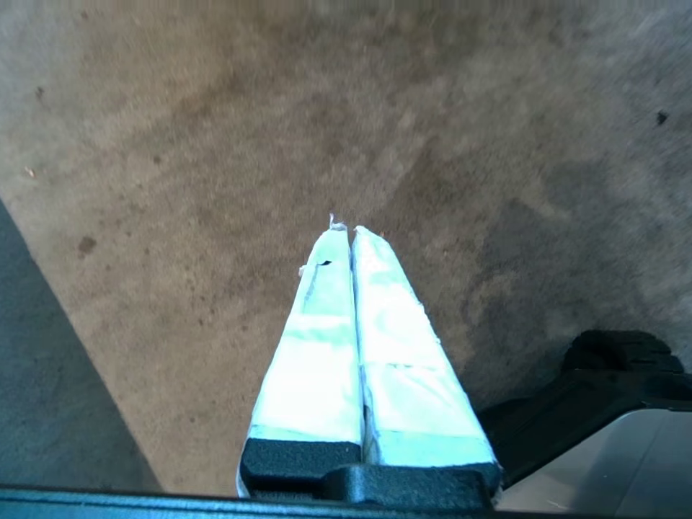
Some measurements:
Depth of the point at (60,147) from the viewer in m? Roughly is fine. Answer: 0.54
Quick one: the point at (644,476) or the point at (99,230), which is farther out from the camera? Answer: point at (99,230)
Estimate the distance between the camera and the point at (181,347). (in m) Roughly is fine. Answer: 0.58
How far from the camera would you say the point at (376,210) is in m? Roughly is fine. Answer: 0.58
